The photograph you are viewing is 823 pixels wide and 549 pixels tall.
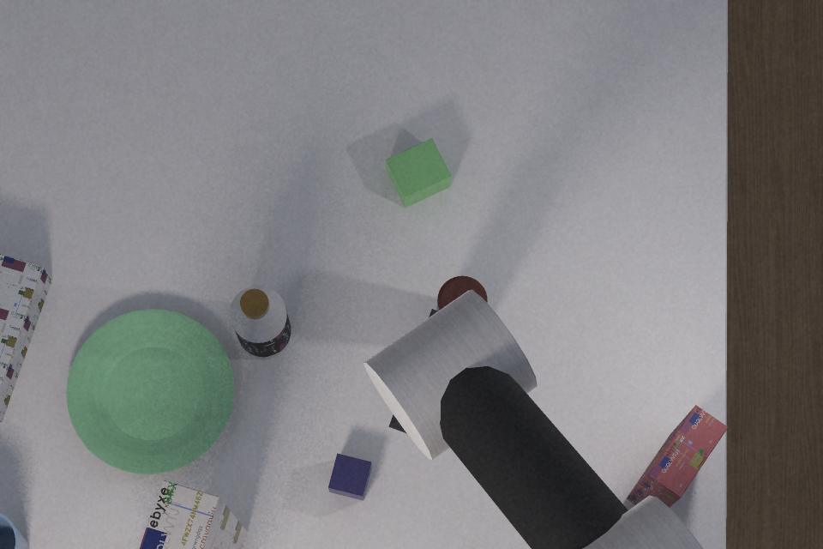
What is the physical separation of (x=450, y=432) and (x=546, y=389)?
1.488 feet

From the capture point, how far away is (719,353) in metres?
2.056

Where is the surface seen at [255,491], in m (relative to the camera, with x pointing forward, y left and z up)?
(2.017, 0.172, -0.240)

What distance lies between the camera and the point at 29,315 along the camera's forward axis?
6.631 ft

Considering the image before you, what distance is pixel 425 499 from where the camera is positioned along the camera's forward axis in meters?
2.015

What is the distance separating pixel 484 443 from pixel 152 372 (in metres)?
0.591

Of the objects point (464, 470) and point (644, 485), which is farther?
point (464, 470)

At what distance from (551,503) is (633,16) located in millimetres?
823

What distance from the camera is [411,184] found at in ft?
6.759

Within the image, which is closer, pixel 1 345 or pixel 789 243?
pixel 1 345

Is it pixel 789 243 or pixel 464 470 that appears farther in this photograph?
pixel 789 243

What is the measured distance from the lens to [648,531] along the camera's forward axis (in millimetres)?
1454

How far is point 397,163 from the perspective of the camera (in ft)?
6.778

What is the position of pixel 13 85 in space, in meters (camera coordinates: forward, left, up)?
(2.132, 0.464, 0.220)

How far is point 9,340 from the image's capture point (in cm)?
199.6

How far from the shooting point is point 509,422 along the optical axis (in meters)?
1.571

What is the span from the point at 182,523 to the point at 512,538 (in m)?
0.448
